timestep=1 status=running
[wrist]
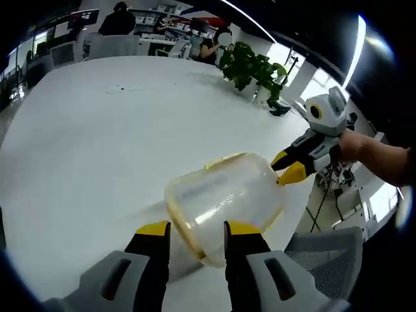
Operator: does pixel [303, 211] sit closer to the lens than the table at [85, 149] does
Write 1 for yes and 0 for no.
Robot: 0
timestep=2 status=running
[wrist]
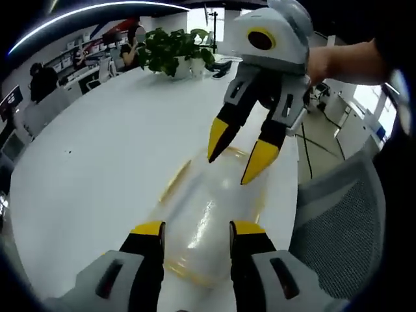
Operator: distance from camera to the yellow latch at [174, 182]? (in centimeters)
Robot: 24.4 cm
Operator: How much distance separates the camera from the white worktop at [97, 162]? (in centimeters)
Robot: 26.2 cm
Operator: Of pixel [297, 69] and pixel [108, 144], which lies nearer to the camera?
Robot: pixel [297, 69]
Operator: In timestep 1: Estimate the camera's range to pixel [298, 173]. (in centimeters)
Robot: 17.2 cm
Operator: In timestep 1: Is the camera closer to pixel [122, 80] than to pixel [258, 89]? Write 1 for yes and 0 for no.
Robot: 1
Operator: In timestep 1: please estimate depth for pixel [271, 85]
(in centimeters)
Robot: 55.9 cm
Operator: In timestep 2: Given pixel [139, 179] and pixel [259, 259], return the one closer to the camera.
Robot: pixel [259, 259]
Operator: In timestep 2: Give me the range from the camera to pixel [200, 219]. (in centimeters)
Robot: 20.3 cm
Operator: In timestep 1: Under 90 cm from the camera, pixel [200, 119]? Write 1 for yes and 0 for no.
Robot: 1
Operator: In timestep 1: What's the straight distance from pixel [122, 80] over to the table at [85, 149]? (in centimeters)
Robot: 34.6 cm
